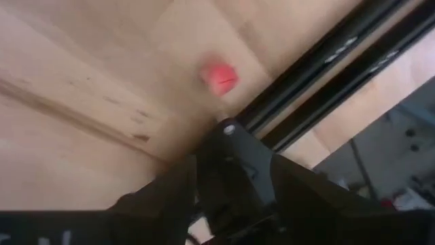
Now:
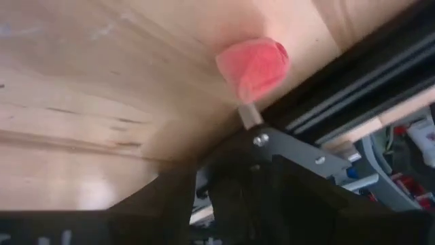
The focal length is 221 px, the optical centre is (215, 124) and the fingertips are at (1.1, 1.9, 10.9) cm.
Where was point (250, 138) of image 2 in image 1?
[221, 129]
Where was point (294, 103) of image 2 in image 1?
[248, 112]
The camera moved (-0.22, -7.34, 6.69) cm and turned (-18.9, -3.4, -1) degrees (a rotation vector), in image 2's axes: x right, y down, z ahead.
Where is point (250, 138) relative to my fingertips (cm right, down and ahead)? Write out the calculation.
Same point in image 1: (221, 129)
Lens distortion: small
Without the rotation = (221, 129) rotated by (18.9, 3.4, 1) degrees = (235, 54)
Disparity in y = 54 − 138 = -84 px
Pixels from centre = 54 − 124 = -70 px
Depth = (focal length × move down − pixels from centre × move ahead) ÷ disparity = (221 × (-7.34) − (-70) × 6.69) ÷ (-84) = (-1622.14 − (-468.3)) ÷ (-84) = -1153.84 ÷ (-84) = 13.7 cm
Right of the camera = (x − centre x) × depth ÷ focal length = (250 − 215) × 13.7 ÷ 221 = 2.2 cm
Down from the camera = (y − centre y) × depth ÷ focal length = (138 − 124) × 13.7 ÷ 221 = 0.9 cm
Offset = (right, down, depth) − fingertips = (2.2, 0.9, 13.7) − (1.1, 1.9, 10.9) = (1.1, -1.0, 2.8) cm
Would the fingertips close on that exact spot? no
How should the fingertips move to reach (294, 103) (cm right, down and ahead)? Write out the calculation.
Same point in image 1: (248, 112)
Lens distortion: small
Without the rotation = (248, 112) rotated by (18.9, 3.4, 1) degrees = (266, 35)
Disparity in y = 35 − 103 = -68 px
Pixels from centre = 35 − 124 = -89 px
Depth = (focal length × move down − pixels from centre × move ahead) ÷ disparity = (221 × (-7.34) − (-89) × 6.69) ÷ (-68) = (-1622.14 − (-595.41)) ÷ (-68) = -1026.73 ÷ (-68) = 15.1 cm
Right of the camera = (x − centre x) × depth ÷ focal length = (294 − 215) × 15.1 ÷ 221 = 5.4 cm
Down from the camera = (y − centre y) × depth ÷ focal length = (103 − 124) × 15.1 ÷ 221 = -1.4 cm
Offset = (right, down, depth) − fingertips = (5.4, -1.4, 15.1) − (1.1, 1.9, 10.9) = (4.3, -3.3, 4.2) cm
Would the fingertips close on that exact spot? no
